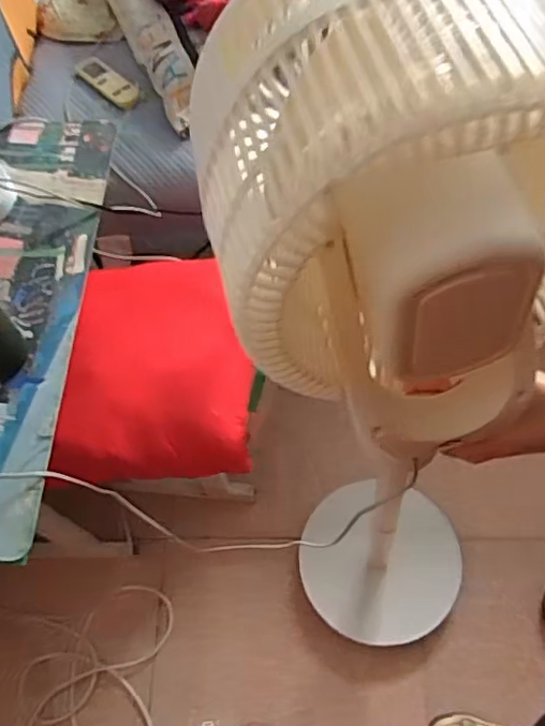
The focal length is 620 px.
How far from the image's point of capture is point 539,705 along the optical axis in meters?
1.015

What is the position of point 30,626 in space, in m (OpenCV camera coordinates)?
(-0.439, 0.487, 1.133)

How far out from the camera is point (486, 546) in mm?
1173

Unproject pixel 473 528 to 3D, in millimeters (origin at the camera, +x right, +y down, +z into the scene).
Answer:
(393, 326, 1187)

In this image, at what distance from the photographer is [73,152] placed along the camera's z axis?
96.5 centimetres

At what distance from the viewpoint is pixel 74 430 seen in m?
0.874

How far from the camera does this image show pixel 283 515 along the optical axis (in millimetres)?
1206

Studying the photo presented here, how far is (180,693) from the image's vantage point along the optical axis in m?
1.091

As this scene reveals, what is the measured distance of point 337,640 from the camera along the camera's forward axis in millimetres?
1105

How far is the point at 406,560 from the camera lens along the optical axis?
1.152 meters

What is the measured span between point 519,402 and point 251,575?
34.08 inches

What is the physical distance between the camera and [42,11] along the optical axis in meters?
1.266

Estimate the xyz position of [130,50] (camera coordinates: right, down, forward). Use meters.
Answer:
(-0.268, -0.589, 1.202)

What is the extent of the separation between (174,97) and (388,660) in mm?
1065
